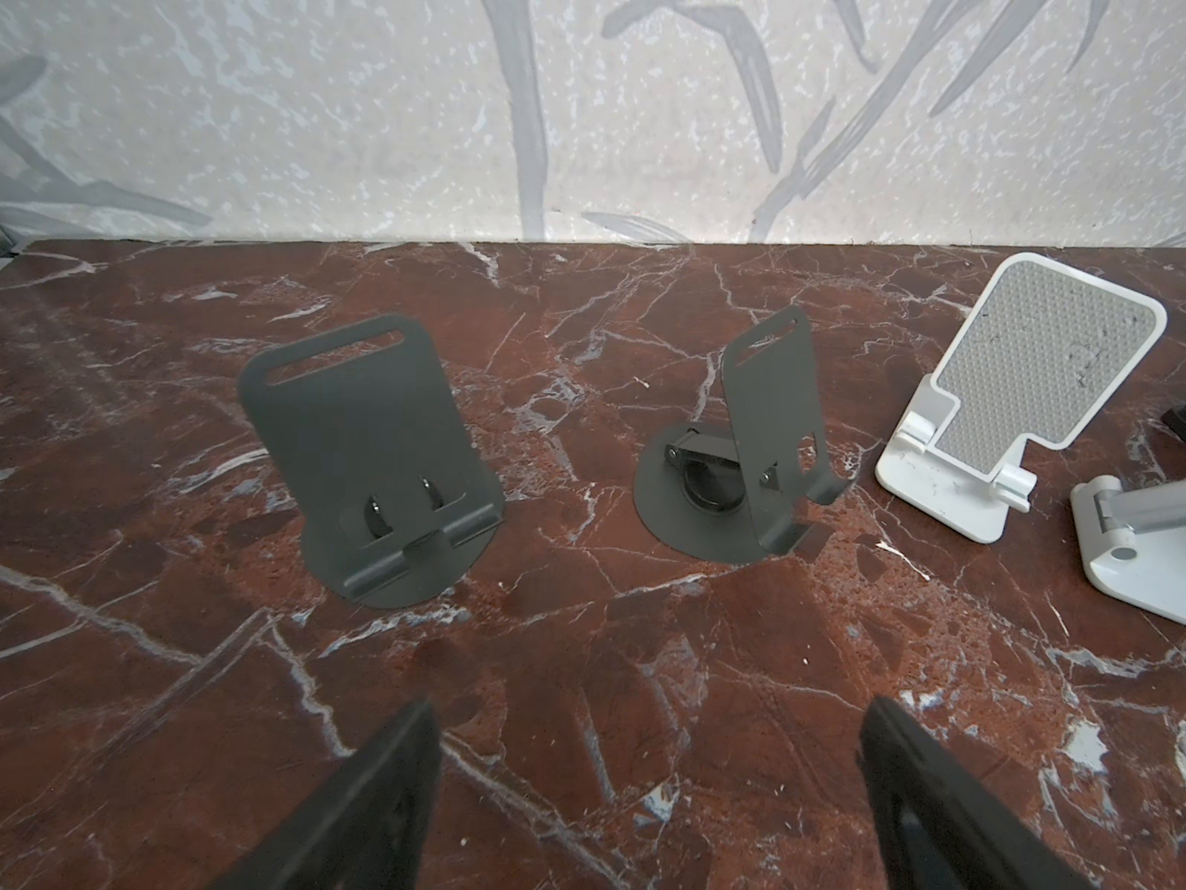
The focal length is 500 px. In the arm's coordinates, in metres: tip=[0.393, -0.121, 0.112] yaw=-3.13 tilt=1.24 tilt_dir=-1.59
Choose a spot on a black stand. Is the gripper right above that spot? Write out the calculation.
Black stand: at (359, 428)
Spot straight below the gripper: (619, 823)
Gap right in the image ≈ -0.098 m
Gap up in the image ≈ 0.092 m
Image right, in the arm's axes = (cos(yaw), sin(yaw)) = (cos(-3.13), sin(-3.13)) = (-1.000, -0.012)
Image up, in the arm's axes = (-sin(yaw), cos(yaw)) = (0.012, -1.000)
Move = gap right × image right + gap up × image up = -0.098 × (-1.000, -0.012) + 0.092 × (0.012, -1.000) = (0.099, -0.091) m
Target = tip + move = (0.393, -0.121) + (0.099, -0.091) = (0.492, -0.212) m
Length of the move = √(0.099² + (-0.091)²) = 0.134 m
Lined up (within 0.02 m)? 0.134 ≥ 0.02, so no
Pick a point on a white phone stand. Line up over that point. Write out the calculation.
White phone stand: at (1056, 335)
Spot straight below the gripper: (619, 823)
Gap right in the image ≈ 0.182 m
Gap up in the image ≈ 0.156 m
Image right, in the arm's axes = (cos(yaw), sin(yaw)) = (cos(-3.13), sin(-3.13)) = (-1.000, -0.012)
Image up, in the arm's axes = (-sin(yaw), cos(yaw)) = (0.012, -1.000)
Move = gap right × image right + gap up × image up = 0.182 × (-1.000, -0.012) + 0.156 × (0.012, -1.000) = (-0.180, -0.158) m
Target = tip + move = (0.393, -0.121) + (-0.180, -0.158) = (0.213, -0.279) m
Length of the move = √((-0.180)² + (-0.158)²) = 0.240 m
Lined up before moving (within 0.02 m)? 0.240 ≥ 0.02, so no
